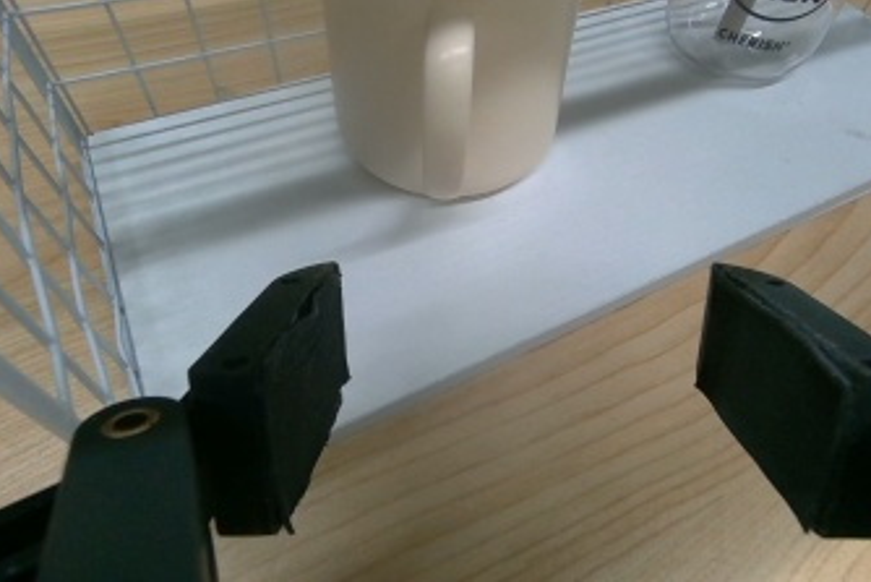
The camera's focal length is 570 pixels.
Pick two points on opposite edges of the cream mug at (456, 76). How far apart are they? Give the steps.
True size ~ 7.5 cm
Edges: (332, 76), (561, 76)
Size in the image = 561 - 332 = 229 px
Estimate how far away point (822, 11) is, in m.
0.23
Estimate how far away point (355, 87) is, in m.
0.18
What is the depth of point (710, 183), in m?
0.22
